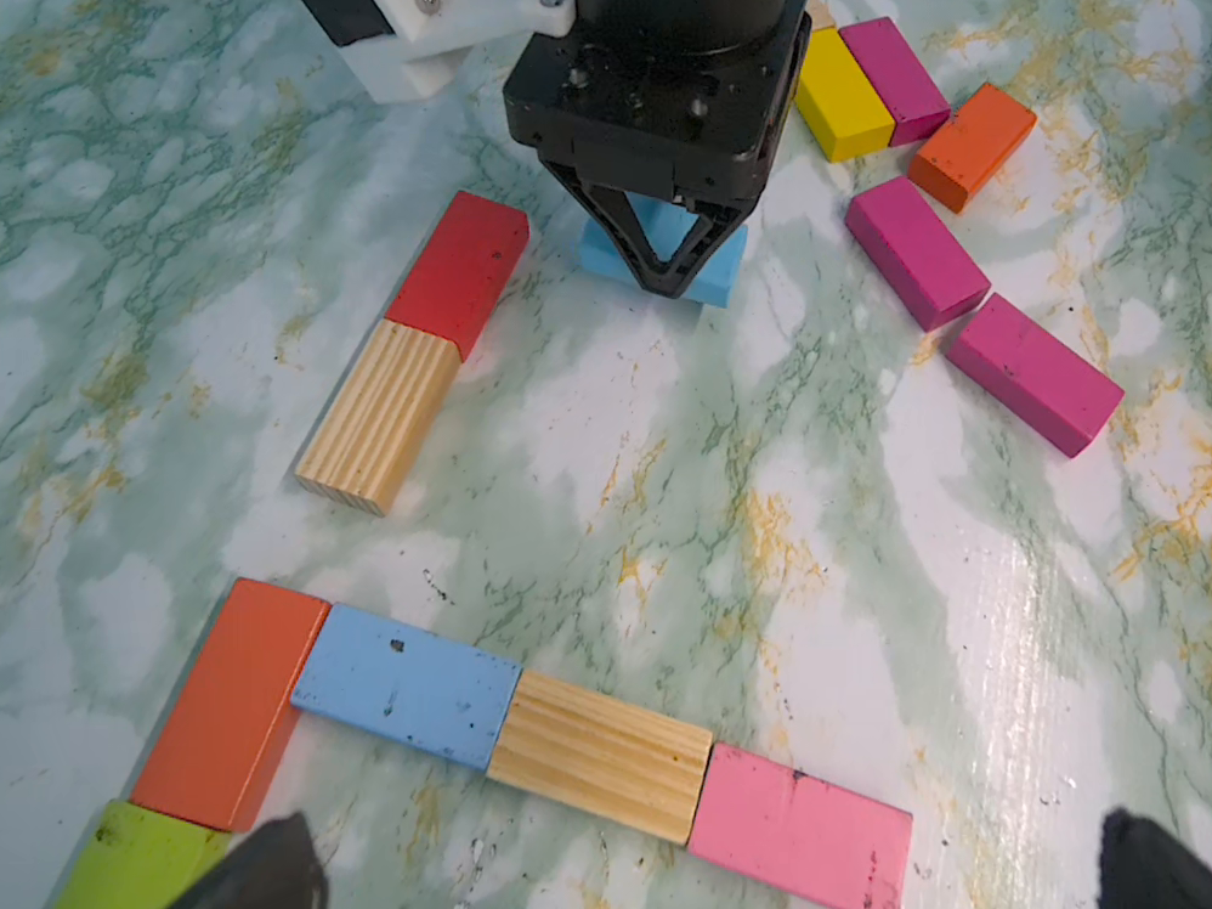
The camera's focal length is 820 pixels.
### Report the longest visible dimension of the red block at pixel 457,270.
5.7 cm

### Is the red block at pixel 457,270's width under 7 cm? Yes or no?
yes

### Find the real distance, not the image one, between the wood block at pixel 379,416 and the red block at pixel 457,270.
6.1 cm

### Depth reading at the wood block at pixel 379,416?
27.4 cm

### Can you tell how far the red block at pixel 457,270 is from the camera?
30.4 cm

